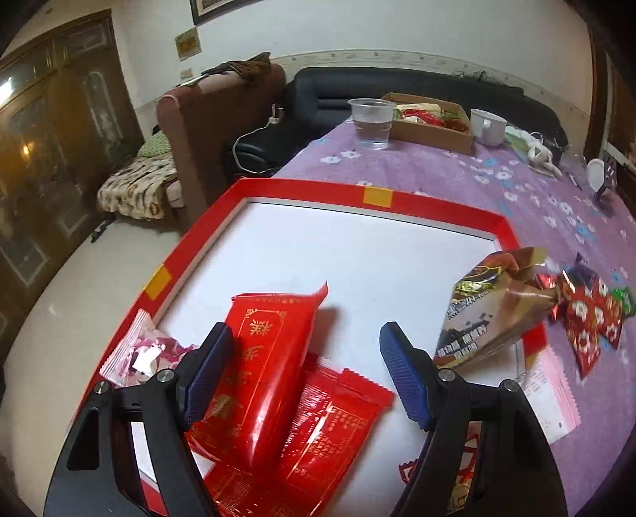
(1) Give me the range from the camera to the point at 186,162. Report lengths in centimetres. A rough figure will do.
Solution: 106
(2) How much distance separates the camera from the point at 313,124 in centimetres? A rough figure will do.
Solution: 131
(3) i need the depth for the point at 287,448
Report lengths in centimetres. A rough figure will do.
Solution: 8
(4) What's the z-distance of the point at 134,179 from the camera in centimetres? A rough figure will do.
Solution: 156
(5) Tell me which of the point at 414,371 and the point at 417,166 is more distant from the lens.
Solution: point at 417,166
(6) Say the depth of the point at 443,440. Report lengths in centimetres. A rough figure will do.
Solution: 4
